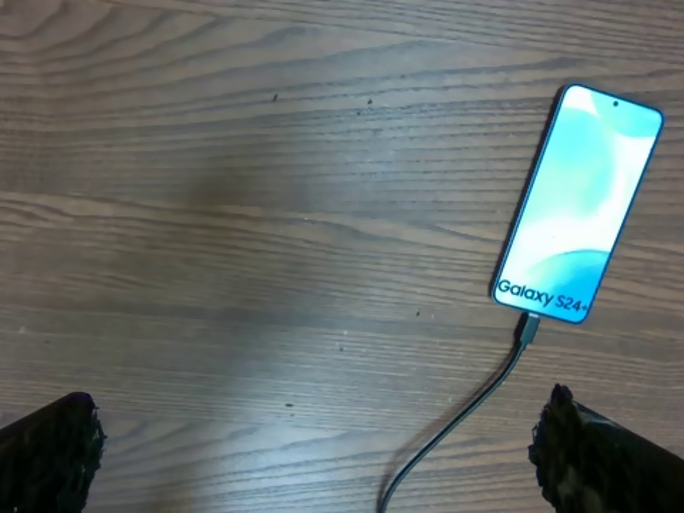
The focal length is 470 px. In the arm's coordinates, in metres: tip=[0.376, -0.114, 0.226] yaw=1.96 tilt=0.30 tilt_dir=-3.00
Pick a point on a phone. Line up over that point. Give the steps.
Phone: pixel (580, 200)
Where the gripper would land: (300, 249)
Gap right in the image ≈ 0.194 m
Gap up in the image ≈ 0.035 m
Image right, in the arm's axes = (cos(yaw), sin(yaw)) = (cos(1.96), sin(1.96)) = (-0.379, 0.925)
Image up, in the arm's axes = (-sin(yaw), cos(yaw)) = (-0.925, -0.379)
Move = gap right * image right + gap up * image up = 0.194 * (-0.379, 0.925) + 0.035 * (-0.925, -0.379) = (-0.106, 0.166) m
Goal = tip + move = (0.376, -0.114) + (-0.106, 0.166) = (0.270, 0.052) m
Distance to move = sqrt((-0.106)^2 + 0.166^2) = 0.197 m
Already lined up (within 0.02 m)? 0.197 >= 0.02, so no
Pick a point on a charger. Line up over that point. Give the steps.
Charger: pixel (527, 331)
Where the gripper would land: (300, 249)
Gap right in the image ≈ 0.165 m
Gap up in the image ≈ -0.060 m
Image right, in the arm's axes = (cos(yaw), sin(yaw)) = (cos(1.96), sin(1.96)) = (-0.379, 0.925)
Image up, in the arm's axes = (-sin(yaw), cos(yaw)) = (-0.925, -0.379)
Move = gap right * image right + gap up * image up = 0.165 * (-0.379, 0.925) + (-0.060) * (-0.925, -0.379) = (-0.007, 0.175) m
Goal = tip + move = (0.376, -0.114) + (-0.007, 0.175) = (0.369, 0.061) m
Distance to move = sqrt((-0.007)^2 + 0.175^2) = 0.175 m
Already lined up (within 0.02 m)? 0.175 >= 0.02, so no
